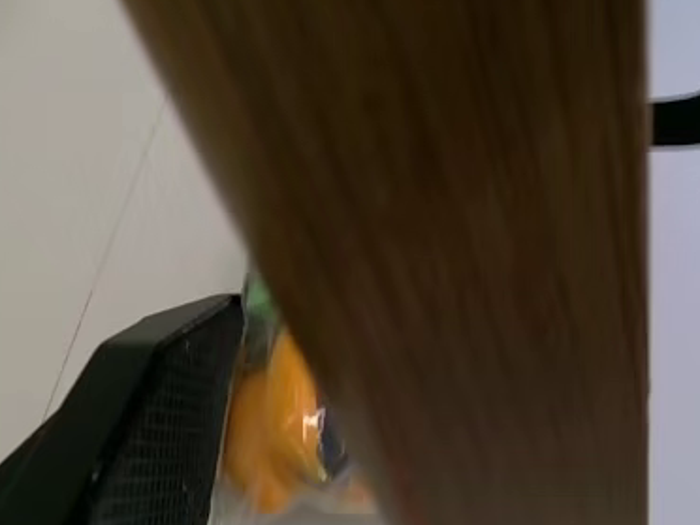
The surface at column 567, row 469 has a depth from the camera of 100 mm.
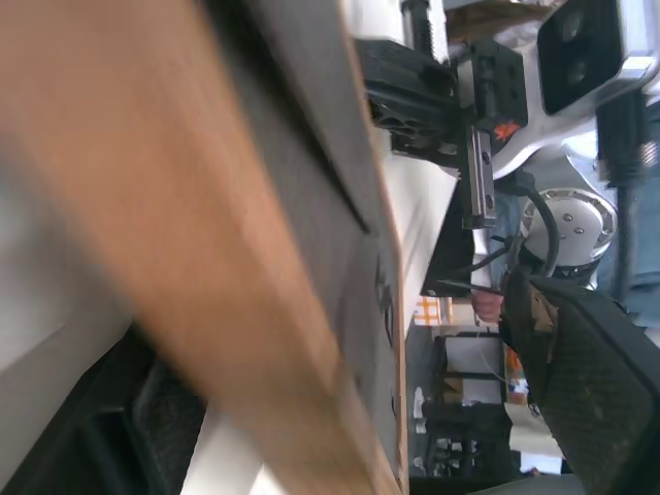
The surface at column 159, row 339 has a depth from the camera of 60 mm.
